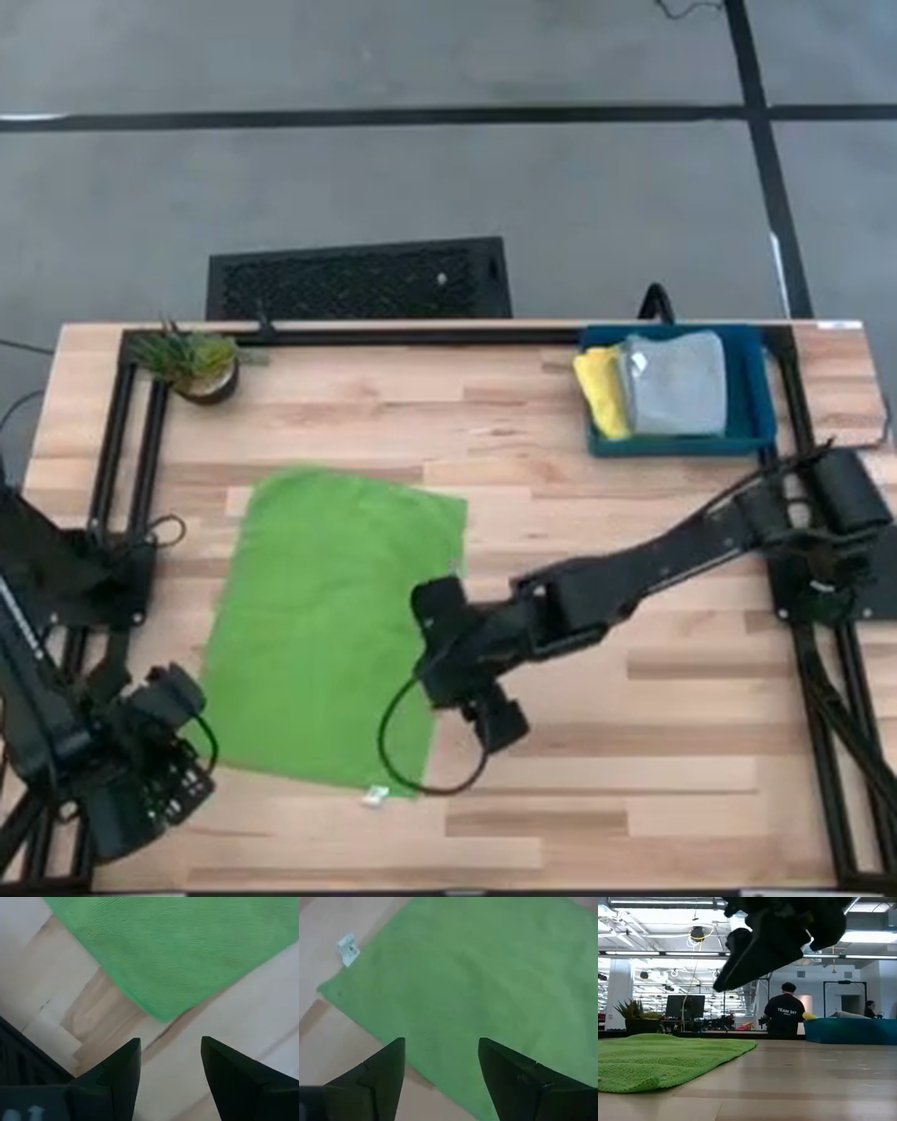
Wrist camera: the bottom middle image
### To grasp the white tag @ (348, 948), what opening width is needed?
19mm

### Depth reading at the cloth @ (484, 978)?
219mm

